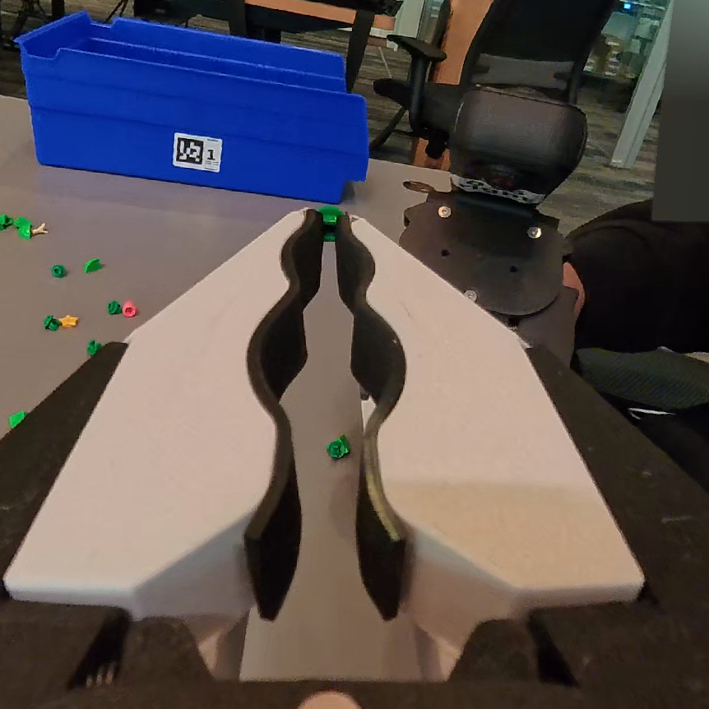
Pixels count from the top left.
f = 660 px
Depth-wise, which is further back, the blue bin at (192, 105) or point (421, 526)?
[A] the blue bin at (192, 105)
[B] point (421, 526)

A

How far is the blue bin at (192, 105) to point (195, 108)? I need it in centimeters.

0.4 cm

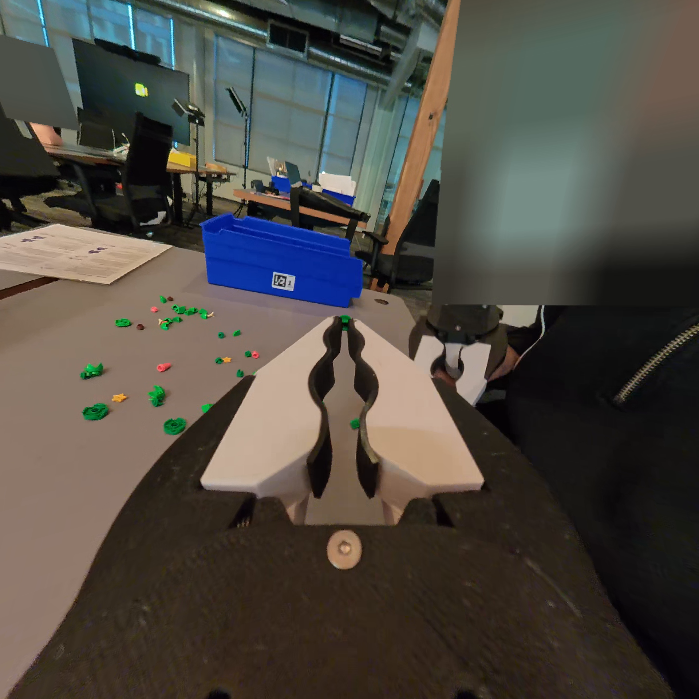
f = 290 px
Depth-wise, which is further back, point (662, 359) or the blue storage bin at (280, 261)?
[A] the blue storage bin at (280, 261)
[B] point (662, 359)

A

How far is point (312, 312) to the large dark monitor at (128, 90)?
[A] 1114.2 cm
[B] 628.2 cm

B

